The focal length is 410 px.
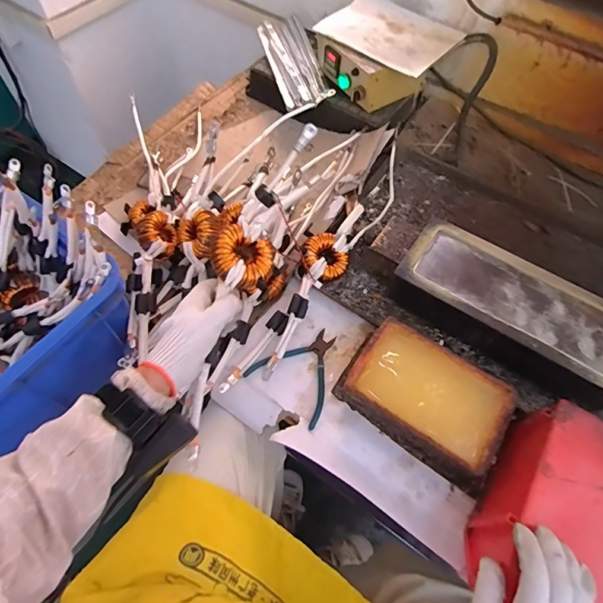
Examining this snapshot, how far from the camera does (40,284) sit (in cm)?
69.2

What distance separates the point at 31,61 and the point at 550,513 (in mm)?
1727

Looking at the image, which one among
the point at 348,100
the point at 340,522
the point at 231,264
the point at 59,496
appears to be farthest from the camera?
the point at 340,522

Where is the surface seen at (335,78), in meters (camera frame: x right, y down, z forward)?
(0.073, -0.486, 0.893)

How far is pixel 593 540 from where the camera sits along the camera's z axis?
415 millimetres

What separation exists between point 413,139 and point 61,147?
1420 mm

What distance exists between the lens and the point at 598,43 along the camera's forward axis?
2.475 feet

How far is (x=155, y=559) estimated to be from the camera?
0.497 meters

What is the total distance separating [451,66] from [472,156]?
236 millimetres

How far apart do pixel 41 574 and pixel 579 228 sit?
94.9 cm

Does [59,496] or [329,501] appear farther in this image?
[329,501]

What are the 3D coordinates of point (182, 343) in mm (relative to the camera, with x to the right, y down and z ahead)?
(-126, 45, 435)

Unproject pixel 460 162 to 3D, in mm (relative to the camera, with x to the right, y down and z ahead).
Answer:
(343, -298, 884)

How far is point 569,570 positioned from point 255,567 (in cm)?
36.8

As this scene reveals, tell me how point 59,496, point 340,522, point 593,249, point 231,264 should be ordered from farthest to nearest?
point 340,522 → point 593,249 → point 231,264 → point 59,496

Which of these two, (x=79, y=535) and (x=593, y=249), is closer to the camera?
(x=79, y=535)

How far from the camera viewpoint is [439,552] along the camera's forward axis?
1.627 feet

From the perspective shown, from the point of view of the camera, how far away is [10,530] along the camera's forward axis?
0.312 m

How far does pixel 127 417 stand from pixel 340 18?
888 millimetres

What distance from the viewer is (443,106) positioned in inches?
37.90

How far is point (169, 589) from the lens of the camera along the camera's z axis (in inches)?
18.34

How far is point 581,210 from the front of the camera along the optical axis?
0.818 metres

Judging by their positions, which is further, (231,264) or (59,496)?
(231,264)
